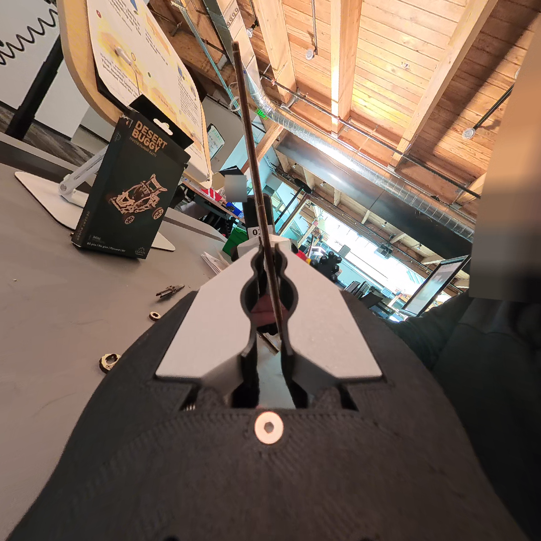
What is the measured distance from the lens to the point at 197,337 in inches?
2.94

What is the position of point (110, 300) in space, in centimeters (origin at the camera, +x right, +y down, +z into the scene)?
(-17.3, 3.2, 24.5)

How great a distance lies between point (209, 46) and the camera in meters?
4.610

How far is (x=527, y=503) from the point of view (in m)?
0.192

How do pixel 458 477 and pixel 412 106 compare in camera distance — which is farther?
pixel 412 106

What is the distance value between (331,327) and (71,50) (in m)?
0.374

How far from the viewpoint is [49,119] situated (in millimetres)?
3446

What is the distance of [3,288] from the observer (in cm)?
18.0

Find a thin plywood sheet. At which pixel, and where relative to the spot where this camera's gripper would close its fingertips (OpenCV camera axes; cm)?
(254, 164), offset (-0.9, -4.4, -2.5)

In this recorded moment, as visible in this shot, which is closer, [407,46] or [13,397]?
[13,397]

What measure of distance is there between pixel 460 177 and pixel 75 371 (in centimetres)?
511.2

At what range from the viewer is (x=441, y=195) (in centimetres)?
398.6

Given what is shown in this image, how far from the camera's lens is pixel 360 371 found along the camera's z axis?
0.064 meters

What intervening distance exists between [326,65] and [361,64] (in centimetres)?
65.5

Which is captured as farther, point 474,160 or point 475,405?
point 474,160

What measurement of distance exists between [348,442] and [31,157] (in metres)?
0.670

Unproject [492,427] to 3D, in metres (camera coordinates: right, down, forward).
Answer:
(0.232, 0.164, 0.237)

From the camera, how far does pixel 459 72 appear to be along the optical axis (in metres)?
2.481
